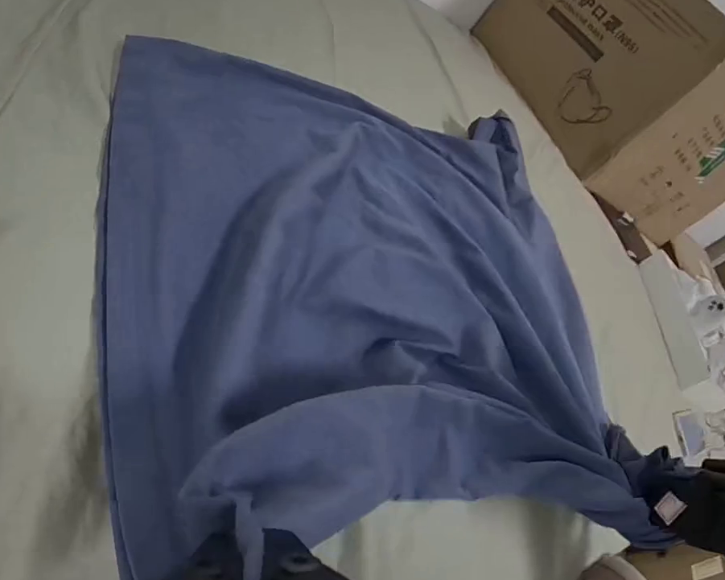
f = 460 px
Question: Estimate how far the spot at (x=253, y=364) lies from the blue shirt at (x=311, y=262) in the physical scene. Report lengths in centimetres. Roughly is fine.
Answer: About 8 centimetres.

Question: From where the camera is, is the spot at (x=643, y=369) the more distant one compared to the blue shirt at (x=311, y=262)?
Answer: Yep.

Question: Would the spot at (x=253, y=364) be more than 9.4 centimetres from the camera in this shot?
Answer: Yep.

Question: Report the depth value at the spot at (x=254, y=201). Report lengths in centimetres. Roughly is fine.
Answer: About 29 centimetres.

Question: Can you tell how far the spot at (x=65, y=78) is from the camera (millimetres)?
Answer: About 262 millimetres.

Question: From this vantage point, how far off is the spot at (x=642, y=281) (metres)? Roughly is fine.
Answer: About 0.84 metres.

